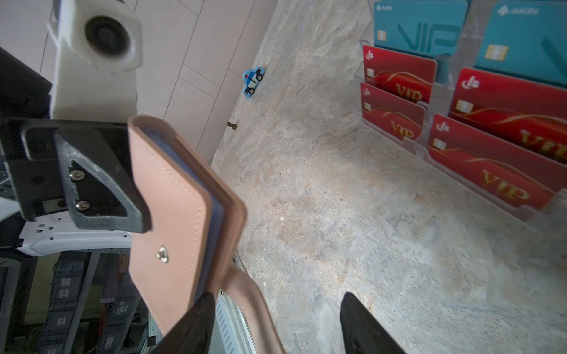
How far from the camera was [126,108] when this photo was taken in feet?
0.52

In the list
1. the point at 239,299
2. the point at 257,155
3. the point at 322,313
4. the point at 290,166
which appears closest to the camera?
the point at 239,299

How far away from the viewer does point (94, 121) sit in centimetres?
14.7

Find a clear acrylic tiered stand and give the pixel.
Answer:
(445, 88)

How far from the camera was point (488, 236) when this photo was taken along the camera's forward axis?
16.4 centimetres

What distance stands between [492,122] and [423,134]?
5.0 cm

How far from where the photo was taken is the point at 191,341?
0.07 metres

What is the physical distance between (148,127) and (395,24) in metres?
0.23

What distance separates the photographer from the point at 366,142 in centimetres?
26.5

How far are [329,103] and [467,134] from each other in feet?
0.69

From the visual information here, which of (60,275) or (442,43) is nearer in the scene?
(442,43)

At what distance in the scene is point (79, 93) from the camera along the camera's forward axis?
13.3 centimetres

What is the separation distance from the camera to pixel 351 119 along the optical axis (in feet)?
0.95

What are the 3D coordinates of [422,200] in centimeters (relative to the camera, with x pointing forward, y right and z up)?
(20.4, 15.3, -1.0)

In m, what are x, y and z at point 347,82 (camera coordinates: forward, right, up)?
(0.313, 0.116, 0.160)

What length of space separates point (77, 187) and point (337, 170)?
273mm

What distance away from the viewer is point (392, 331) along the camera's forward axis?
19.7 centimetres

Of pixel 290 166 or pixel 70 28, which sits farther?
pixel 290 166
